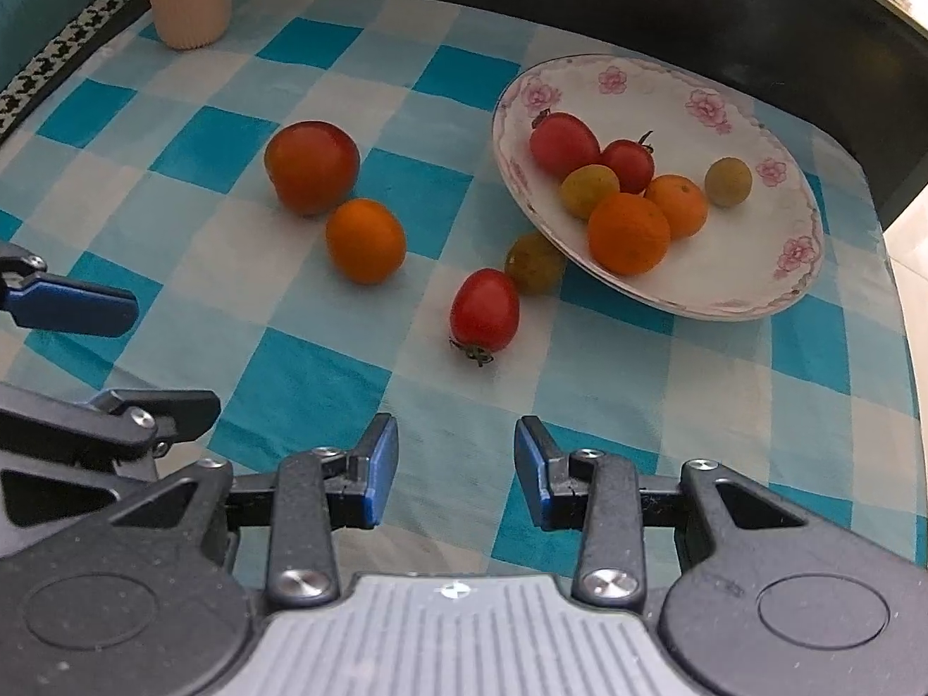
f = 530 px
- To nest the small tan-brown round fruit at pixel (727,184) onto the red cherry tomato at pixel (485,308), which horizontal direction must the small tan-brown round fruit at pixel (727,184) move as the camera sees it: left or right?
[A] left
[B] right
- [A]
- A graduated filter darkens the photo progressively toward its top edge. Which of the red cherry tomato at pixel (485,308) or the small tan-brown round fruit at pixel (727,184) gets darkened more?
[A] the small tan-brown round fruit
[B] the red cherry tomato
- [A]
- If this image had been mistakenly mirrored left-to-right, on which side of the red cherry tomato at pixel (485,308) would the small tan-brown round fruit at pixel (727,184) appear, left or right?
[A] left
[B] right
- [A]
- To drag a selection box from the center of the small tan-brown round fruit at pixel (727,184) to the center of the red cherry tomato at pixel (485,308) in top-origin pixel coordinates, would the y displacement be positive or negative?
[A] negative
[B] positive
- [B]
